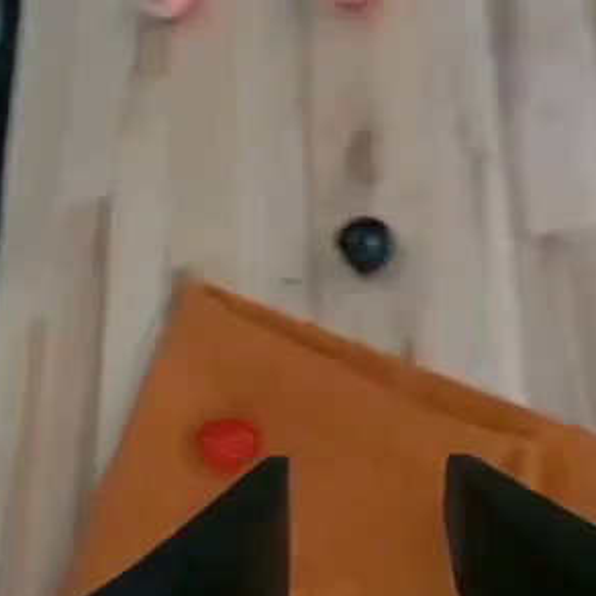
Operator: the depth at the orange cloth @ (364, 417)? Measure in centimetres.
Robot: 28 centimetres.
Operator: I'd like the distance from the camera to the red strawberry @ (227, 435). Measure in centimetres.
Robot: 30 centimetres.
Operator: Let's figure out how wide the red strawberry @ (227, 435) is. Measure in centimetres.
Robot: 3 centimetres.
